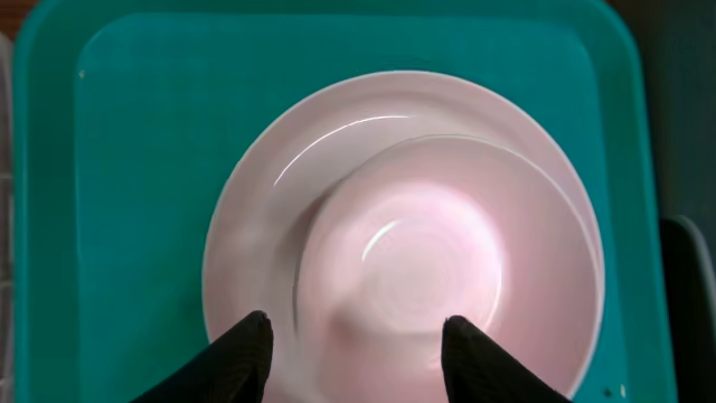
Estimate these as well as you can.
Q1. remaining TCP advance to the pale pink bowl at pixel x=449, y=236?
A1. 8.8 cm

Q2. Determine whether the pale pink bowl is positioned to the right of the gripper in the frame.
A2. yep

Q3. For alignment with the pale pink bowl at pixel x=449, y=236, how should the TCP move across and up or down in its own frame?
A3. 4.7 cm to the right, 2.5 cm down

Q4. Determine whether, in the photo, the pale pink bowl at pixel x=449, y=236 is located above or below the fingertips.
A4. above

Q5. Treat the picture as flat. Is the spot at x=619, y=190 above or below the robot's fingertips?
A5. above

